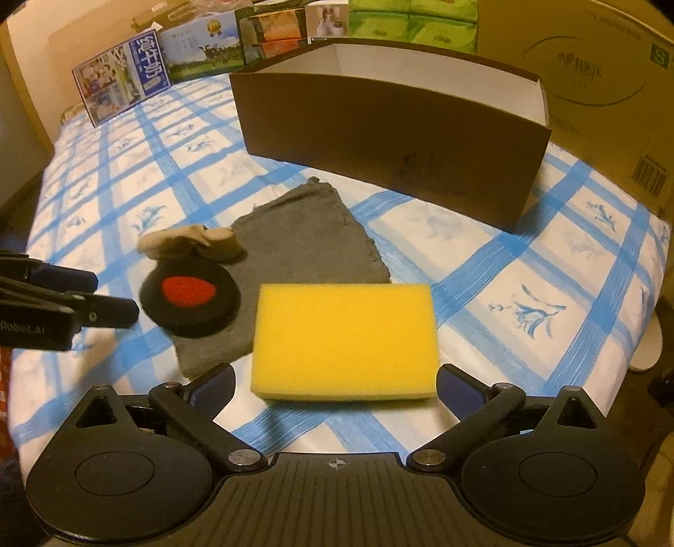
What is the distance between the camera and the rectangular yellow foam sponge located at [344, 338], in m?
Approx. 0.174 m.
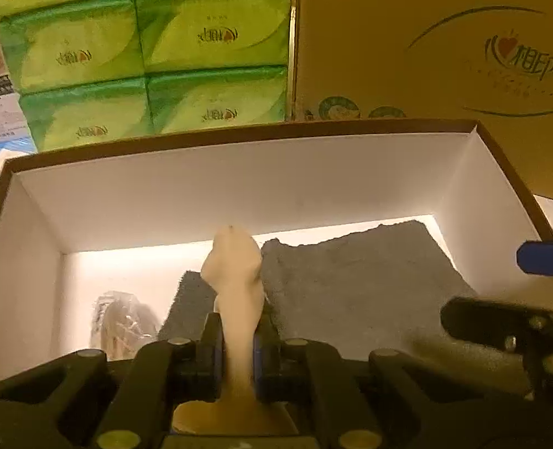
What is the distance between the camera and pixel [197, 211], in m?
Approx. 0.306 m.
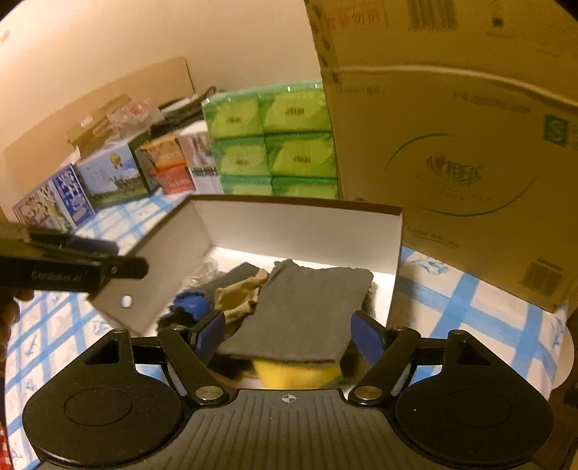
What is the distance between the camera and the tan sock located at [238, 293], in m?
Approx. 0.322 m.
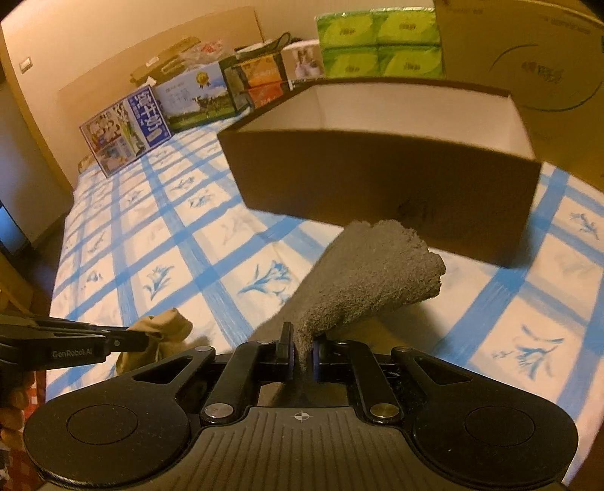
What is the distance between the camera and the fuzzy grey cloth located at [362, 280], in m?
Approx. 0.121 m.
